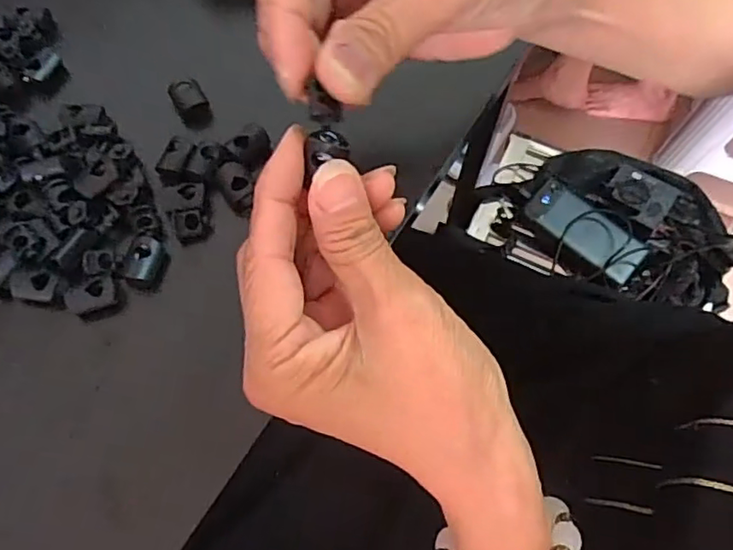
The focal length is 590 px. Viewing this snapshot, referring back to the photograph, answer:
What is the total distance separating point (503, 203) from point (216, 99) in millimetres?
464

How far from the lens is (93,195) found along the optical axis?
258mm

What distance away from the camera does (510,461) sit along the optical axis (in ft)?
0.61

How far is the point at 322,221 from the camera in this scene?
19.3 centimetres

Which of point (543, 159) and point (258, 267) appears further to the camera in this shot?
point (543, 159)

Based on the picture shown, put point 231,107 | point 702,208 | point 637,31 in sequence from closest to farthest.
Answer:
point 637,31, point 231,107, point 702,208

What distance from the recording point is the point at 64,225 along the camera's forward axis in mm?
257

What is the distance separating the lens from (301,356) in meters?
0.18

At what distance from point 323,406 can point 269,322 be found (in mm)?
32

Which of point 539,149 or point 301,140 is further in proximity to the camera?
point 539,149

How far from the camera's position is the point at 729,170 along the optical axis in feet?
3.38

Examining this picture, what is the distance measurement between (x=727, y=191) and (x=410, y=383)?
1109 millimetres

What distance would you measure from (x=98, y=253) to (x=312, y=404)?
130mm

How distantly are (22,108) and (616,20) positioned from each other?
28.7 cm

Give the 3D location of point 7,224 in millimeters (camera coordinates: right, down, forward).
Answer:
(-155, -22, 254)

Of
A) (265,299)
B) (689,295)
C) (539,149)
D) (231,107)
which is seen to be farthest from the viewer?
(539,149)

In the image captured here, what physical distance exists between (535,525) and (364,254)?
106 mm

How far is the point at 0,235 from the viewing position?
253 millimetres

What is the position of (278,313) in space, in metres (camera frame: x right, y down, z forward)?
(-0.028, 0.012, 0.188)

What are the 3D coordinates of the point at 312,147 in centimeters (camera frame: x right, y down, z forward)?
(-1.8, -4.2, 19.1)

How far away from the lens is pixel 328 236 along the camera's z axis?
0.19 m

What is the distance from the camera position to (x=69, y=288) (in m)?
0.25

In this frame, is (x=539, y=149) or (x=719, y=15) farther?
(x=539, y=149)
